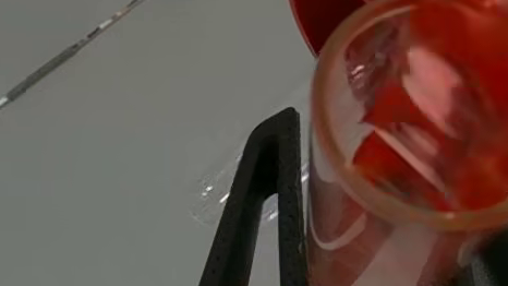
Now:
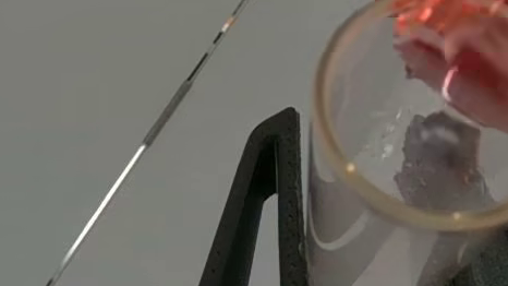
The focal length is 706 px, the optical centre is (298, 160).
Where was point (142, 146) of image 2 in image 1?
[3, 99]
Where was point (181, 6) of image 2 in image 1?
out of view
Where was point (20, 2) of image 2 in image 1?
out of view
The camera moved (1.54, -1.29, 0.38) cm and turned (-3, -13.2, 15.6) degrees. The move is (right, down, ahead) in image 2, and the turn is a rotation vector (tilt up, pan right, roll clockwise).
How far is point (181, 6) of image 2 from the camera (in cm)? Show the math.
Same point in image 1: out of view, so can't triangulate
Depth ≈ 39.7 cm
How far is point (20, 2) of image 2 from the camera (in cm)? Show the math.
Same point in image 1: out of view, so can't triangulate
Depth ≈ 37.8 cm
